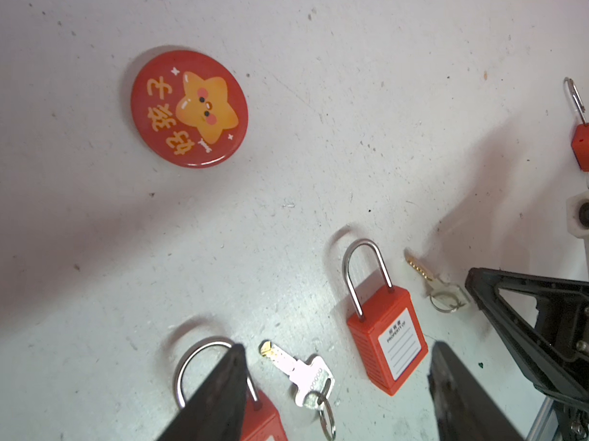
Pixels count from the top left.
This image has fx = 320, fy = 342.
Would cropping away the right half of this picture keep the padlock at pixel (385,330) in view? No
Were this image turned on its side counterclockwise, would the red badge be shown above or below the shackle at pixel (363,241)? Below
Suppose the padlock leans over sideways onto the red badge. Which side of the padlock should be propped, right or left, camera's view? Left
